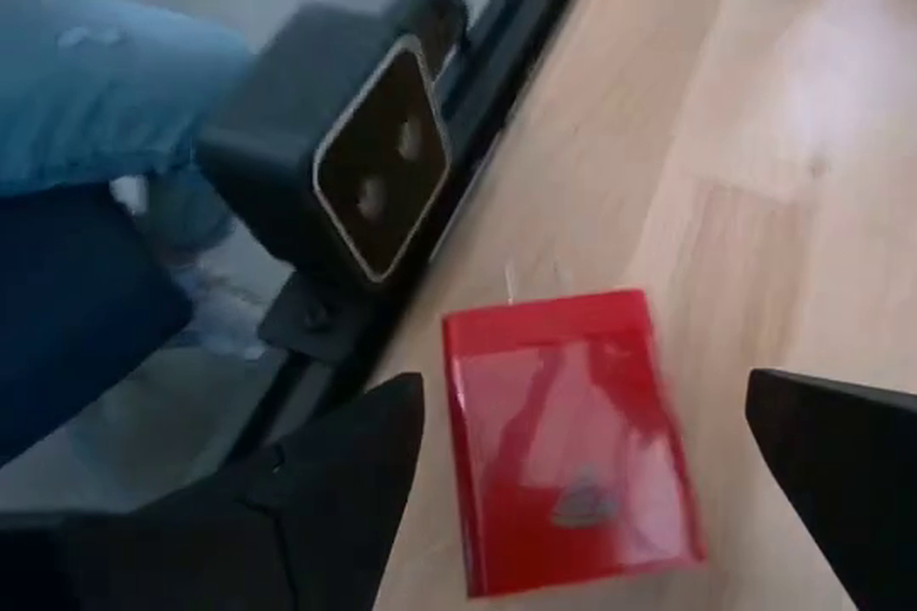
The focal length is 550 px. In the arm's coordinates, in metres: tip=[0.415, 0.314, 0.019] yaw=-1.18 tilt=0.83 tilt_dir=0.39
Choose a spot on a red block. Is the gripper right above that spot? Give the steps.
Red block: pixel (569, 437)
Where the gripper would land: (593, 402)
Error right in the image ≈ -0.005 m
Error up in the image ≈ -0.007 m
Image right, in the arm's axes = (cos(yaw), sin(yaw)) = (cos(-1.18), sin(-1.18)) = (0.381, -0.925)
Image up, in the arm's axes = (-sin(yaw), cos(yaw)) = (0.925, 0.381)
Move = error right · image right + error up · image up = -0.005 · (0.381, -0.925) + (-0.007) · (0.925, 0.381) = (-0.008, 0.002) m
Goal = tip + move = (0.415, 0.314) + (-0.008, 0.002) = (0.407, 0.316) m
Distance to move = √((-0.008)² + 0.002²) = 0.008 m
Lined up (within 0.02 m)? 0.008 < 0.02, so yes
